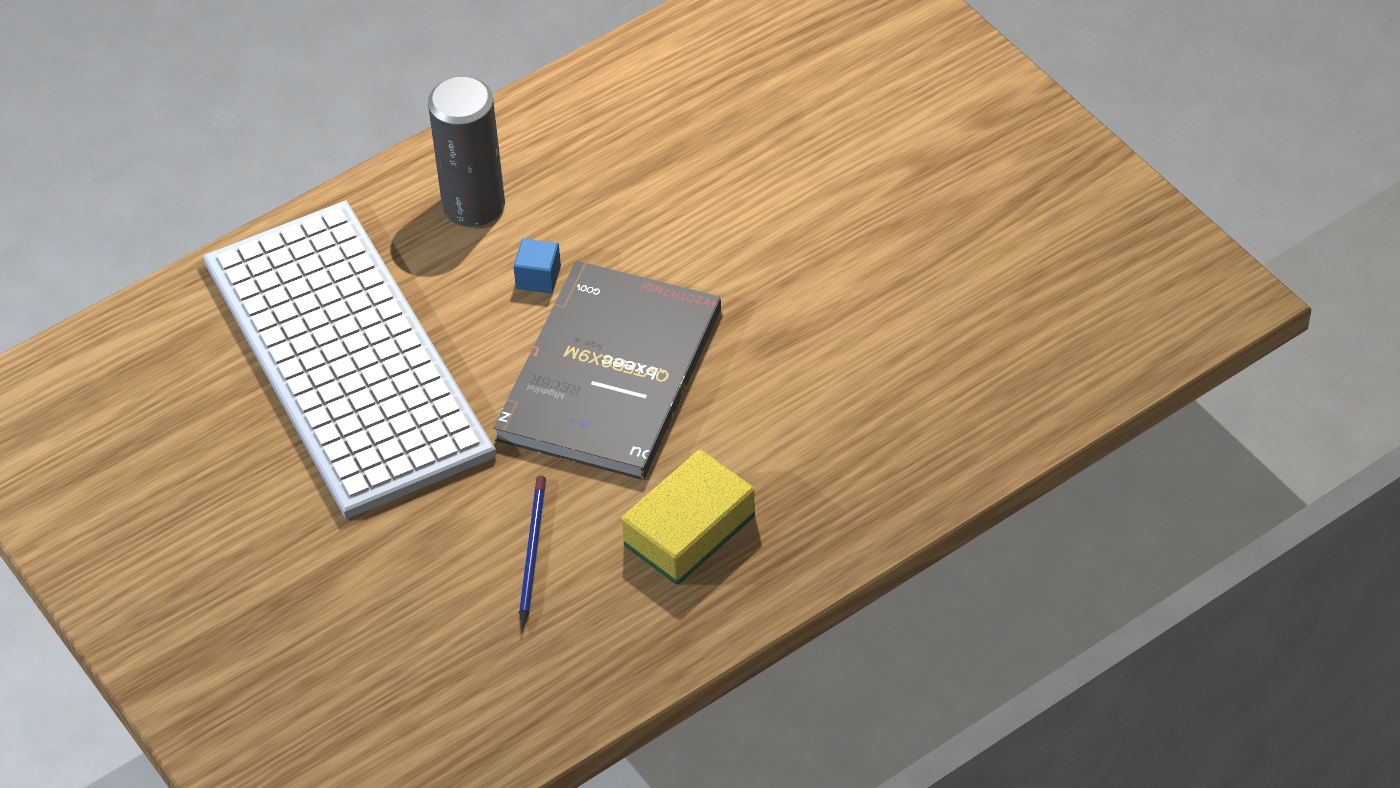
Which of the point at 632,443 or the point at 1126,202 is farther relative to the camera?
the point at 1126,202

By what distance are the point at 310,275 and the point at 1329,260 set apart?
1375 mm

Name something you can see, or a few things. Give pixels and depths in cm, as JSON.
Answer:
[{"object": "keyboard", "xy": [348, 359], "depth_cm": 255.8}, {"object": "block", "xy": [537, 266], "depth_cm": 259.6}]

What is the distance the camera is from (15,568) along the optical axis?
2.467 metres

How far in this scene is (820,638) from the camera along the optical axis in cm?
323.7

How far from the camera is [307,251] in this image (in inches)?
103.62

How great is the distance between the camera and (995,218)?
104.55 inches

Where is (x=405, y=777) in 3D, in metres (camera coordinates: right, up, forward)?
(-0.216, -0.282, 2.331)

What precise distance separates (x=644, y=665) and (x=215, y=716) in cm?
32.3

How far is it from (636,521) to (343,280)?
363 millimetres

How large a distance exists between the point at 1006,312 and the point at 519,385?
0.403 meters

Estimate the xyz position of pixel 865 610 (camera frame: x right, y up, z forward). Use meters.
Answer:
(0.170, -0.222, 3.257)

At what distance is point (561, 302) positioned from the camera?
8.497 ft

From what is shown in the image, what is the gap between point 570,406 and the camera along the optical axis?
252.2 cm

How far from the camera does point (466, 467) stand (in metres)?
2.502

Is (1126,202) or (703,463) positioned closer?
(703,463)

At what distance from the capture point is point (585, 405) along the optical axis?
8.275 feet
